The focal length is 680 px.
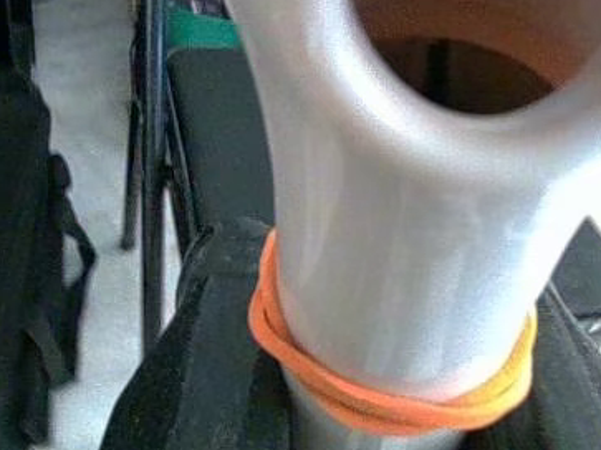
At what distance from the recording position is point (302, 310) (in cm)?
5.9

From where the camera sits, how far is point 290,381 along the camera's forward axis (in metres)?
0.063

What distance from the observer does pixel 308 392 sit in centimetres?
6.1

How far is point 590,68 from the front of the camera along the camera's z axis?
2.09 inches

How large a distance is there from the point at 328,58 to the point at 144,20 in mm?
518

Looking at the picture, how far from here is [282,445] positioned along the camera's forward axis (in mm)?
61

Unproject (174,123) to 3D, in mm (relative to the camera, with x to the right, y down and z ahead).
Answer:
(-110, -90, 592)

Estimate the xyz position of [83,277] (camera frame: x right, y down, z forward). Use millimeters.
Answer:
(-283, 67, 886)

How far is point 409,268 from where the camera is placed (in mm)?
53

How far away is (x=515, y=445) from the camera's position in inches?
2.35

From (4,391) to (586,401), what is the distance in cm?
62.6

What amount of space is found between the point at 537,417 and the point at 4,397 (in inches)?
24.75

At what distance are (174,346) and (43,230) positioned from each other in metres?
0.707

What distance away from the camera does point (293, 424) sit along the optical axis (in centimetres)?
6.5

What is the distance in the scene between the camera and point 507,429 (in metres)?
0.061

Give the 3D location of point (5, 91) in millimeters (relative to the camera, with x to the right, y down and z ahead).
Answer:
(-358, -162, 818)
